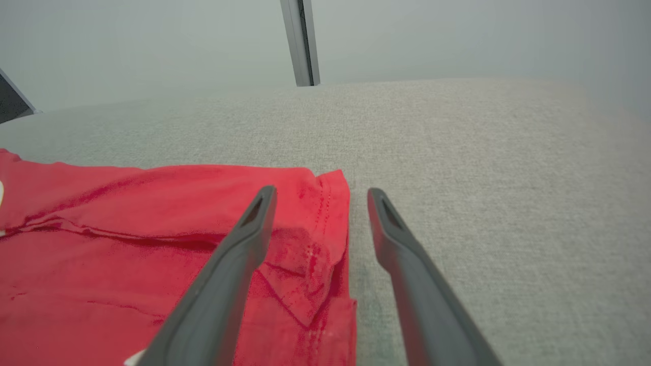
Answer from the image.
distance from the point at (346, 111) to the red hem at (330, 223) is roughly 16.5 centimeters
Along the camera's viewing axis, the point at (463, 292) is 12.5 centimeters out.
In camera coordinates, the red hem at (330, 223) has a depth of 14.4 centimeters.
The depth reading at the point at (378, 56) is 58.0 centimeters.
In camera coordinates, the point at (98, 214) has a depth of 16.8 centimeters.
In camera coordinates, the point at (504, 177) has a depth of 17.8 centimeters.
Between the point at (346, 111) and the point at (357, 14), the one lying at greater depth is the point at (357, 14).
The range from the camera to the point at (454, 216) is 15.8 centimeters.
